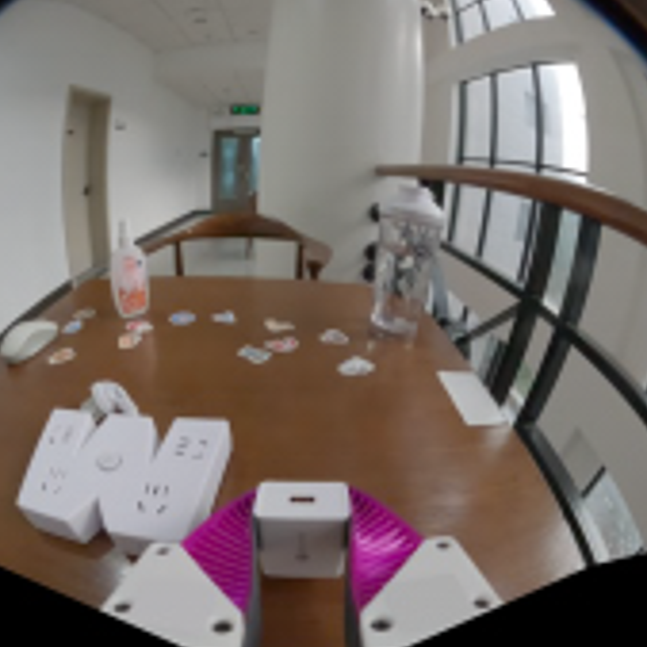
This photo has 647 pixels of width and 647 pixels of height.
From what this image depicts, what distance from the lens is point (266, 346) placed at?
1.339 ft

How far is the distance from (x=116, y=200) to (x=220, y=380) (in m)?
3.93

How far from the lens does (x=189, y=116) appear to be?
4.99m

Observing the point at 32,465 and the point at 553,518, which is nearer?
the point at 32,465

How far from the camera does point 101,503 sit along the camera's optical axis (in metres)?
0.15

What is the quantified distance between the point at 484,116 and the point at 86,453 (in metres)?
6.35

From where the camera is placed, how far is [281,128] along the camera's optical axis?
1327mm

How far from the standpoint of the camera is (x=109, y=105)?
7.775ft

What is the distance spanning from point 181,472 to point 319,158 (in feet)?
4.63

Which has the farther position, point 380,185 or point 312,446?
point 380,185

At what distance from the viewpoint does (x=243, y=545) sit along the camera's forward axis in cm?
9.3

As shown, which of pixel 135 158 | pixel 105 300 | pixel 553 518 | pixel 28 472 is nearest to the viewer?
pixel 28 472

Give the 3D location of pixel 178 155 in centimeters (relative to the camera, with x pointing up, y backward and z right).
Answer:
(298.8, -485.1, -240.5)

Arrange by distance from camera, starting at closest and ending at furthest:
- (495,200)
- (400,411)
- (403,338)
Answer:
(400,411)
(403,338)
(495,200)

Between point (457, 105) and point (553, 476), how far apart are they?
6.73 meters

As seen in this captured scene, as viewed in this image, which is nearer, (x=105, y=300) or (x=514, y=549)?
(x=514, y=549)

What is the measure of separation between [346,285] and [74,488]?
1.878 feet

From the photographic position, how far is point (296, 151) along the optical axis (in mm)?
1346

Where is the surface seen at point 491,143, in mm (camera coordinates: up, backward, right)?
(3004, -4338, 2791)

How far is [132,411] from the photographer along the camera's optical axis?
247 mm

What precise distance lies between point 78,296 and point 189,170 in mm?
6132

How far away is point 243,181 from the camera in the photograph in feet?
21.13

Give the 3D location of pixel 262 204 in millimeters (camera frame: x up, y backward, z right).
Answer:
(560, -1481, -274)
